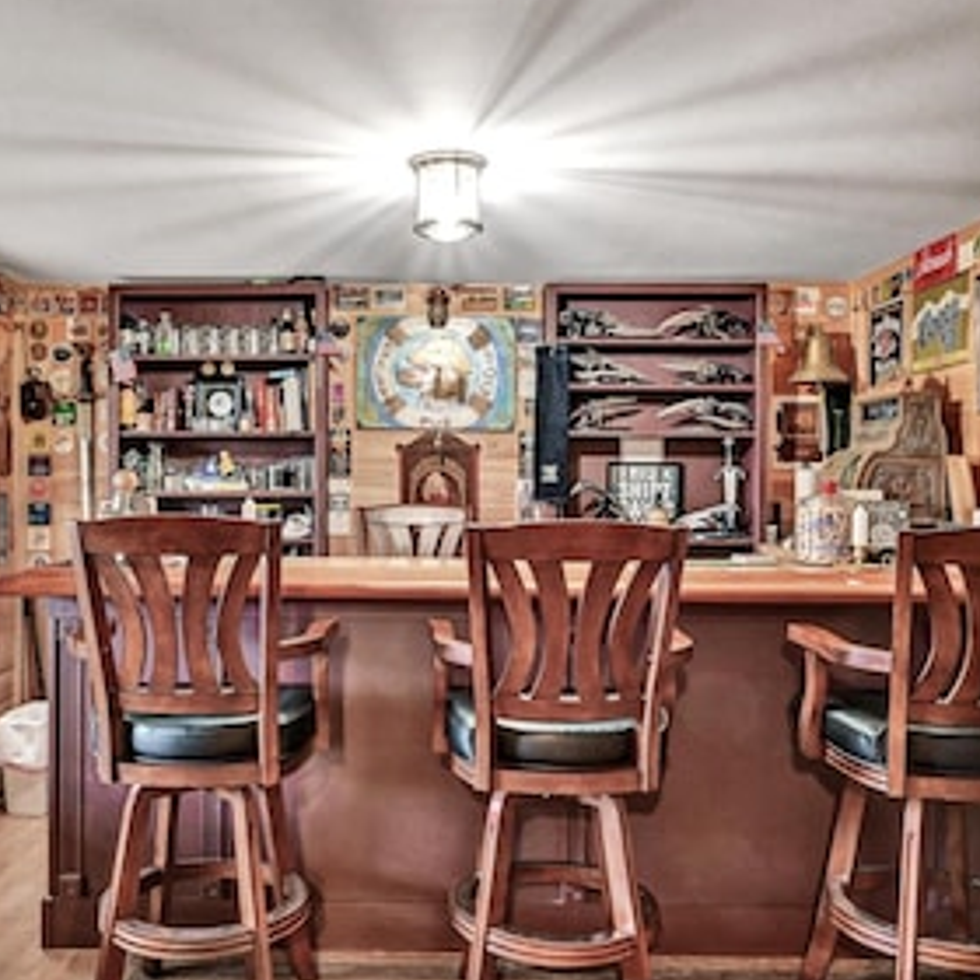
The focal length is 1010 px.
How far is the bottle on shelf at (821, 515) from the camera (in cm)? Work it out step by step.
Endpoints: (826, 480), (822, 564)
Actual span ≈ 26.5 cm
Apparent span = √((826 - 822)² + (564 - 480)²) = 84 px
Distance from the camera = focal length × actual span / apparent span = 1010 × 26.5 / 84 = 318.6 cm
